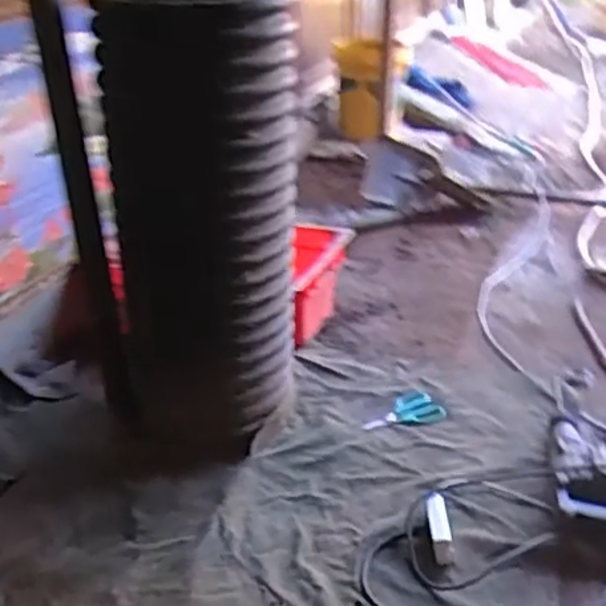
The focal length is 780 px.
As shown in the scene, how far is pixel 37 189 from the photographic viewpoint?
5.447 feet

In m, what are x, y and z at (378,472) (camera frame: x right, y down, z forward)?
(0.144, 0.324, 1.461)

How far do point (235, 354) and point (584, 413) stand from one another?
69.8 centimetres

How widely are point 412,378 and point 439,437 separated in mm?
190

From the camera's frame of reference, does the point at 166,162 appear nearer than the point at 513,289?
Yes

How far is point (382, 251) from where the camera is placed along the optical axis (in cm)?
232.3

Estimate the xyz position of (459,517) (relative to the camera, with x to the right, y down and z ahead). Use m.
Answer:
(0.271, 0.371, 1.314)

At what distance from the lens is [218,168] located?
1351mm

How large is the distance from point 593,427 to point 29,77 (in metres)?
1.297

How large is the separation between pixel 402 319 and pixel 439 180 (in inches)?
31.47

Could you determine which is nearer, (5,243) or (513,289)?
(5,243)

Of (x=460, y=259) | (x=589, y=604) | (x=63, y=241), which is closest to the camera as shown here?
(x=589, y=604)

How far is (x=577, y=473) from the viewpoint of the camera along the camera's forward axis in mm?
1298

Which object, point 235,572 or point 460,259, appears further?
point 460,259

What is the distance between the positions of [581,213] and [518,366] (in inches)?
35.82

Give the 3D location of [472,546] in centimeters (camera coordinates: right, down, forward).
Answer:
(28.0, 40.2, 124.8)

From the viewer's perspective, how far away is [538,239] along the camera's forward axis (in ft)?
7.671

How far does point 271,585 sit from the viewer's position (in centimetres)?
122.2

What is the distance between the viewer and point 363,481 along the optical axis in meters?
1.436

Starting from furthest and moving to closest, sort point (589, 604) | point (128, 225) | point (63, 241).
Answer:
1. point (63, 241)
2. point (128, 225)
3. point (589, 604)

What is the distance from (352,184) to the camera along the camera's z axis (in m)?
2.916

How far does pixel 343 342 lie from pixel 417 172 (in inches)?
38.36

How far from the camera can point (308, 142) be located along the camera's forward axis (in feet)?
9.645
